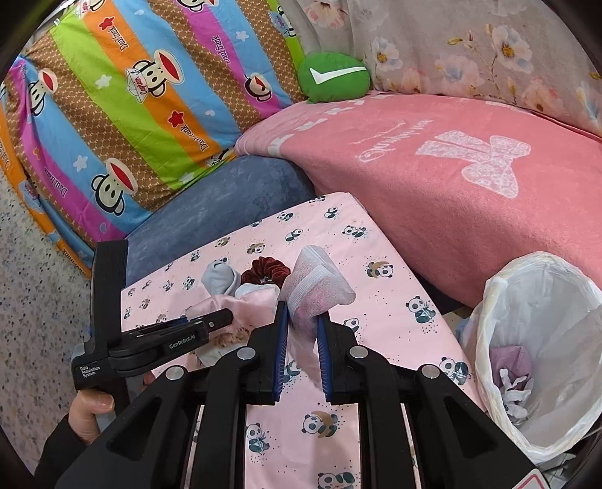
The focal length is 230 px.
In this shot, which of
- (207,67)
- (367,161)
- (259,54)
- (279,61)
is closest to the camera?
(367,161)

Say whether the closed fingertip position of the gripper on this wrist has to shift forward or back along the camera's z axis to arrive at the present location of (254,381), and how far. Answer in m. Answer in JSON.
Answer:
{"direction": "back", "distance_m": 0.063}

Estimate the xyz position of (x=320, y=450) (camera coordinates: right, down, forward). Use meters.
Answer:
(0.017, 0.186, 0.162)

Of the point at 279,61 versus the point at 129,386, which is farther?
the point at 279,61

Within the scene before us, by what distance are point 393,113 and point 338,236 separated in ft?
1.698

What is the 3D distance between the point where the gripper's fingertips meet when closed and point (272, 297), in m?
0.117

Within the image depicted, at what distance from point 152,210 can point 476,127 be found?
1133mm

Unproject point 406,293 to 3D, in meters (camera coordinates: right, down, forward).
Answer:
(0.122, 0.047, 0.253)

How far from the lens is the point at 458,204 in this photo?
0.287 meters

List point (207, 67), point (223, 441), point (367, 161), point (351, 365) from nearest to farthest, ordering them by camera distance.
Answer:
point (223, 441) → point (351, 365) → point (367, 161) → point (207, 67)

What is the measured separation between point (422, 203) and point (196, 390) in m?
0.391

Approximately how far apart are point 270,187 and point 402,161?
0.413m

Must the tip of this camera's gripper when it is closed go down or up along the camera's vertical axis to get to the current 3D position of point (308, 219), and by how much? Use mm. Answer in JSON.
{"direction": "up", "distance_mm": 98}

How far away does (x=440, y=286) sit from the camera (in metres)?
0.407

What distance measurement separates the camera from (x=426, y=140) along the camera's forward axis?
40.8 cm

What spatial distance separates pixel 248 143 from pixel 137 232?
573mm

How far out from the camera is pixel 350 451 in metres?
0.153

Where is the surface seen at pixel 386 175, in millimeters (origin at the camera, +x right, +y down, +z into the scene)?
(152, -141, 386)

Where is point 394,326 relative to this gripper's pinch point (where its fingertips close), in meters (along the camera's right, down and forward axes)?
(0.098, 0.043, 0.101)

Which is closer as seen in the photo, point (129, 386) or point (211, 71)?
point (129, 386)

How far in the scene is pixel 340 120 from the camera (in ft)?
2.137

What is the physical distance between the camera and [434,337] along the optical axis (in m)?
0.203

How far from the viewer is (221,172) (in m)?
0.878

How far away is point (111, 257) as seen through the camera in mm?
128

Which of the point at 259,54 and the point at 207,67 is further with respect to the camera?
the point at 259,54

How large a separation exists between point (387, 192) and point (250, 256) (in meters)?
0.275

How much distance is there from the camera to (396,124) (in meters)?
0.517
